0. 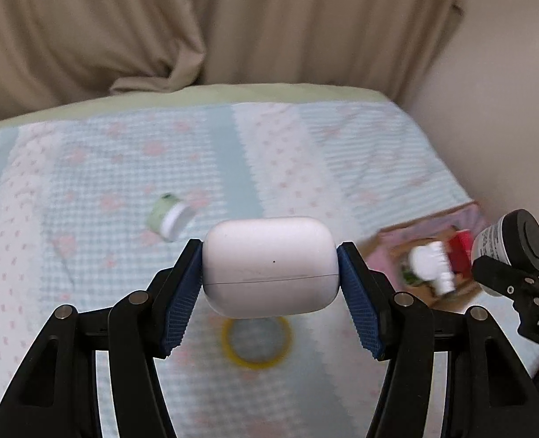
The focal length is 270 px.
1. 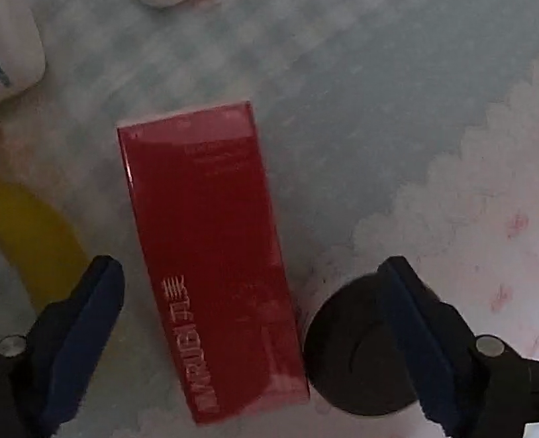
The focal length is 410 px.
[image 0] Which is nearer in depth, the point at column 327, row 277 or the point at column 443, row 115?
the point at column 327, row 277
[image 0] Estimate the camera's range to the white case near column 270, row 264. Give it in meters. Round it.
0.11 m
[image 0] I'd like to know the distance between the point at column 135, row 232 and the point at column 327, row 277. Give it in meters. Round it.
0.39 m
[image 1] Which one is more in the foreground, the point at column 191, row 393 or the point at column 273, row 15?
the point at column 191, row 393
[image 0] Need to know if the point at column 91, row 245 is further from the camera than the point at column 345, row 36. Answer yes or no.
no
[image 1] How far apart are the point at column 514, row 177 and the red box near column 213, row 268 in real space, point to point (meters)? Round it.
0.15 m
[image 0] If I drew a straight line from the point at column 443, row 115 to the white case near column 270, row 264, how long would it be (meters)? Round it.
1.00 m
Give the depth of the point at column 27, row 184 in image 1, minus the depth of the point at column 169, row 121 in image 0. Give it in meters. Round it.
-0.42 m
